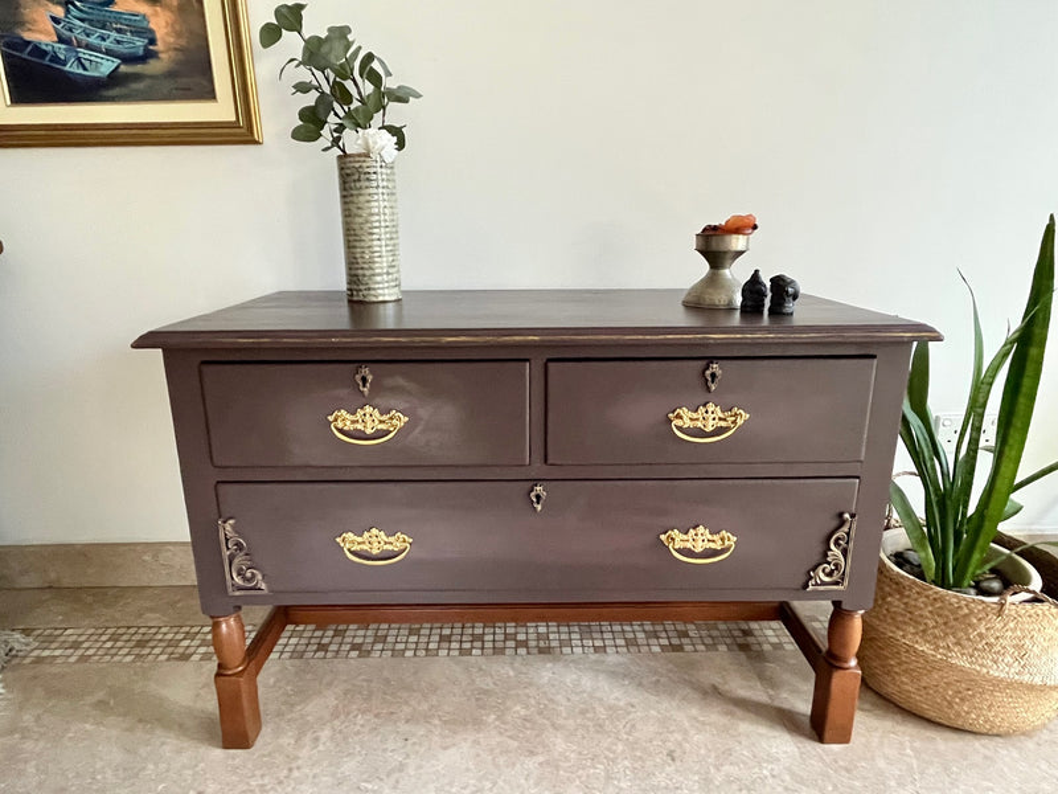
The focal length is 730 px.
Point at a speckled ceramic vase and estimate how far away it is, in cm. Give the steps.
Location: (369, 228)
Opposite edges: (364, 155), (376, 302)
Span in pixels = √((376 - 364)² + (302 - 155)²) = 147 px
True span ≈ 24.9 cm
Depth = focal length · true span / span in pixels = 730 · 24.9 / 147 = 123.7 cm
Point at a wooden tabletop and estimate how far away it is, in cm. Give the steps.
Location: (523, 316)
Opposite edges: (139, 343), (933, 330)
Span in pixels = √((933 - 139)² + (343 - 330)²) = 794 px
True span ≈ 114.3 cm
Depth = focal length · true span / span in pixels = 730 · 114.3 / 794 = 105.1 cm
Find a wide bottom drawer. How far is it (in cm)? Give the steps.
Location: (529, 537)
Opposite edges: (222, 548), (841, 522)
Span in pixels = √((841 - 222)² + (548 - 522)²) = 620 px
True span ≈ 92.1 cm
Depth = focal length · true span / span in pixels = 730 · 92.1 / 620 = 108.4 cm
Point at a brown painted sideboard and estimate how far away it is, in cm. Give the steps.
Location: (530, 469)
Opposite edges: (180, 462), (888, 462)
Span in pixels = 888 - 180 = 708 px
True span ≈ 102.7 cm
Depth = focal length · true span / span in pixels = 730 · 102.7 / 708 = 105.9 cm
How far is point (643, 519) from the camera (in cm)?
107.8
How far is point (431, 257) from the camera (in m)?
1.480
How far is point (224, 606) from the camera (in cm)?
111.6
